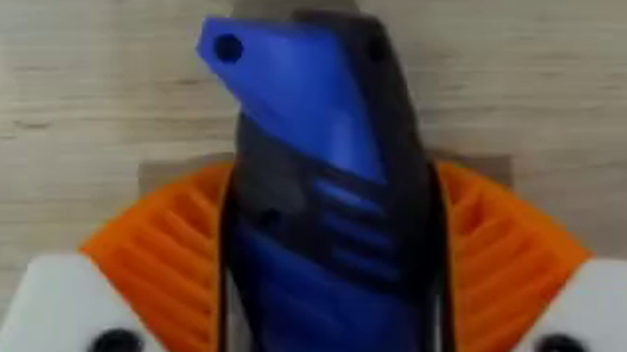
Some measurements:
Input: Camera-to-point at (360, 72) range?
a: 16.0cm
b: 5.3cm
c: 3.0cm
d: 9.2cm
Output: a
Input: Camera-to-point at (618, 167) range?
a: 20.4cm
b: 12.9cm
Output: a
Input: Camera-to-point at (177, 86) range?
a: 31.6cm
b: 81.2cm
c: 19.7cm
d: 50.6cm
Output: c
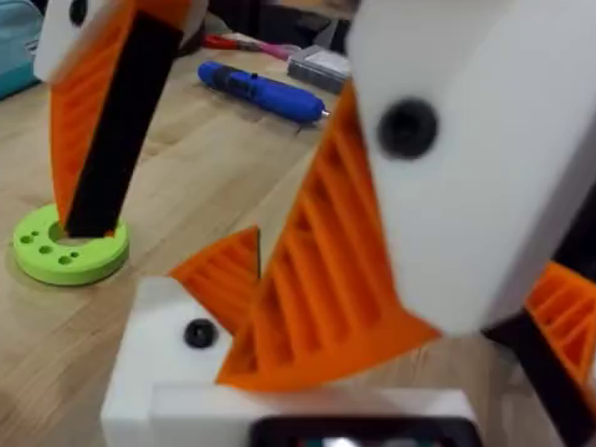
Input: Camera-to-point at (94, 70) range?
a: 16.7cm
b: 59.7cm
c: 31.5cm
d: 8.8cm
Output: a
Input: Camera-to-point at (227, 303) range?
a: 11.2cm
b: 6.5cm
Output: a
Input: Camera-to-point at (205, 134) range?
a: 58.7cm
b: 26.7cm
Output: a
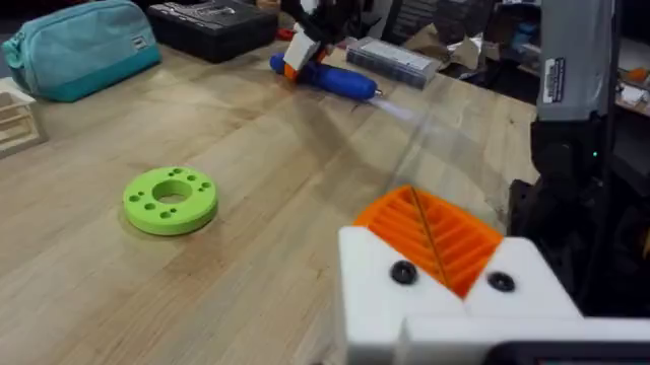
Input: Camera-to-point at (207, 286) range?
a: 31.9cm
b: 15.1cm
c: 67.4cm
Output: a
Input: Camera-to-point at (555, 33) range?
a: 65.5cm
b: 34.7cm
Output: b
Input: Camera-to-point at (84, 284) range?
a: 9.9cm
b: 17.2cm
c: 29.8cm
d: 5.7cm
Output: c
